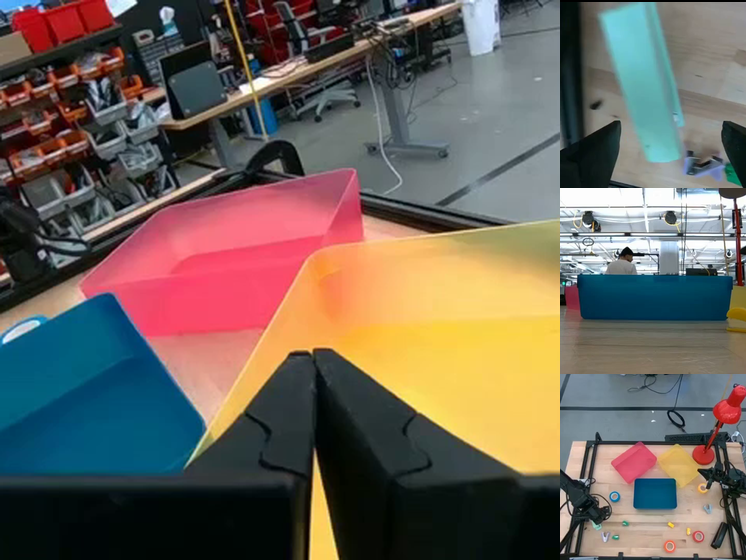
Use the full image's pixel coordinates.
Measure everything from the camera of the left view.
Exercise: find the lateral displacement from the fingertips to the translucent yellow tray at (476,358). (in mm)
129 millimetres right
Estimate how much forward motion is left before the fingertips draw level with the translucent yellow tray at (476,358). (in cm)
19.1 centimetres
